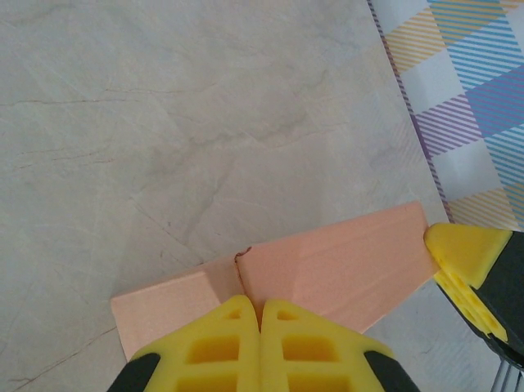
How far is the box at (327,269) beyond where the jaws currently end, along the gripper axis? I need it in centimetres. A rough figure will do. 3 centimetres from the fingertips.
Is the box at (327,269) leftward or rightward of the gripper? From what I can see, right.
